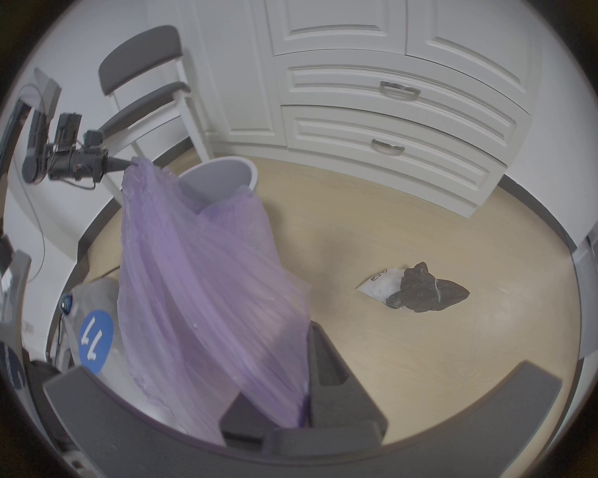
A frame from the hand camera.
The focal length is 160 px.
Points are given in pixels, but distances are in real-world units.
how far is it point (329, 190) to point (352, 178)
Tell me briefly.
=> Close to 0.123 m.
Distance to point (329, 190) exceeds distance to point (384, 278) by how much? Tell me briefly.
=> by 0.259 m
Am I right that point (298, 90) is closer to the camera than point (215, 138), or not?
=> yes
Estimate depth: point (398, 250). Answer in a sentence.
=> It's 0.411 m away.
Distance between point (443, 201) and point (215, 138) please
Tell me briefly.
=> Looks like 1.160 m.
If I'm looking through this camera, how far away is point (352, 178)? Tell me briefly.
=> Somewhere near 0.606 m.
